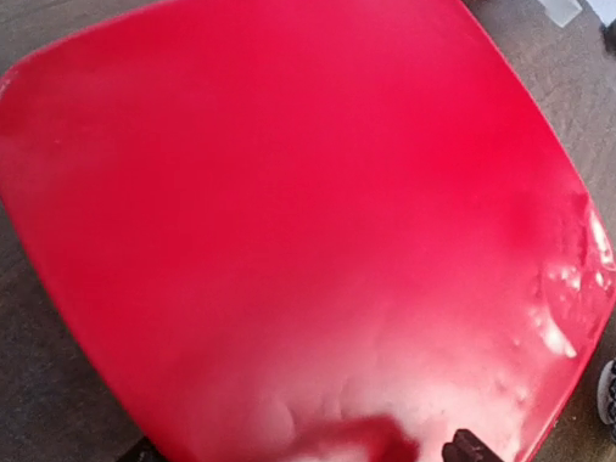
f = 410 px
> What's the distance to point [15, 111] from the camera position? (in millimetres) Leave out the unit.
76
> closer to camera: point [66, 5] or point [454, 362]?
point [454, 362]
> Point [581, 232] is less than 60 mm from camera, true? Answer yes or no.
No
> Could you estimate how far point [419, 178] is from the camera? (in millimetres) Leave out the unit.
116
> How far does point [581, 232] sit from point [476, 344]? (in millimetres) Leave out the unit.
80
